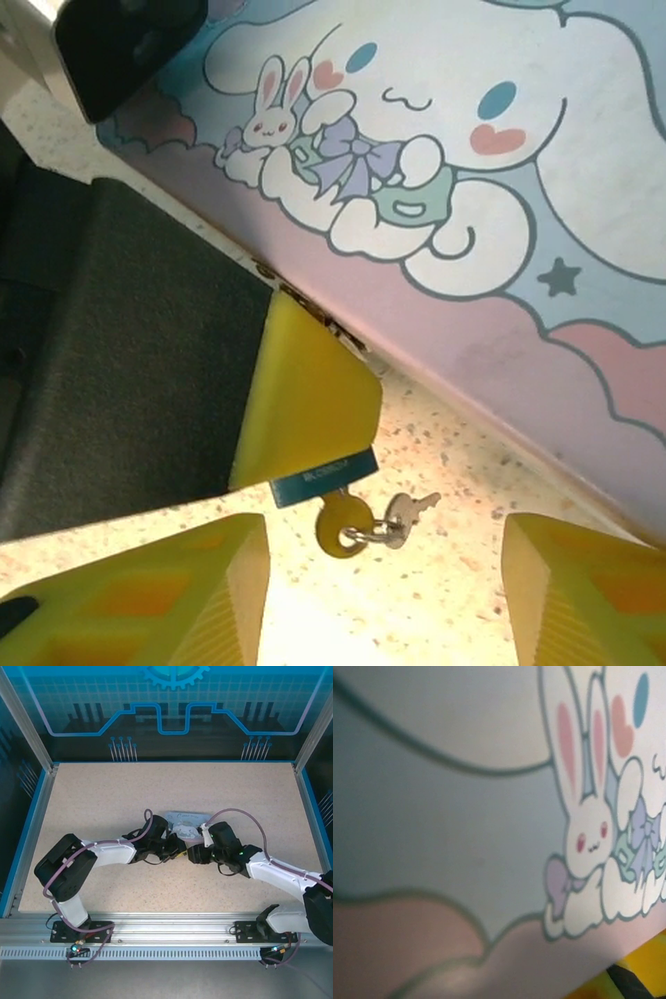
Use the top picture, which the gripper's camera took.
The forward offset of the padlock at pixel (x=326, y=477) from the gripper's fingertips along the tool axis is 0.02 meters.
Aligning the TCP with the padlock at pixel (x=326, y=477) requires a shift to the left.
